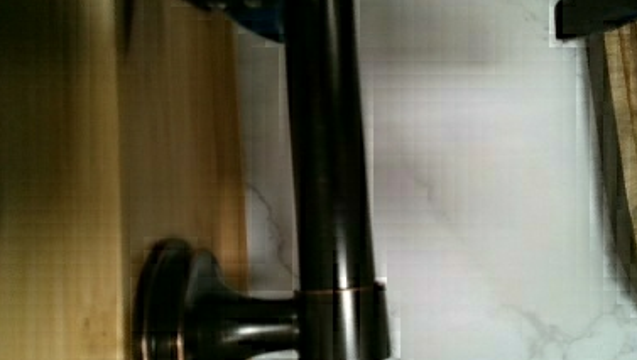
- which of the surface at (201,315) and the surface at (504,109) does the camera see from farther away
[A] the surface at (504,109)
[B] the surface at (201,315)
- [A] the surface at (504,109)
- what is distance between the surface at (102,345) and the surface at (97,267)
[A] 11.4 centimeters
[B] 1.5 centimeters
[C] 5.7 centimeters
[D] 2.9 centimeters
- [B] 1.5 centimeters
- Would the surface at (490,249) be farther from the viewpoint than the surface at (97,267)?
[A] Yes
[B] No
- [A] Yes
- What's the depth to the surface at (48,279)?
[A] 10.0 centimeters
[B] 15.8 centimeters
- [A] 10.0 centimeters
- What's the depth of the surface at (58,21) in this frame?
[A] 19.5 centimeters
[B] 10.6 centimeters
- [B] 10.6 centimeters
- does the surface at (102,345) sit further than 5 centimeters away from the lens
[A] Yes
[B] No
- [A] Yes
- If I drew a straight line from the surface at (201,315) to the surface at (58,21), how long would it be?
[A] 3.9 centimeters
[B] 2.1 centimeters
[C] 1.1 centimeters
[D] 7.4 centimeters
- [D] 7.4 centimeters
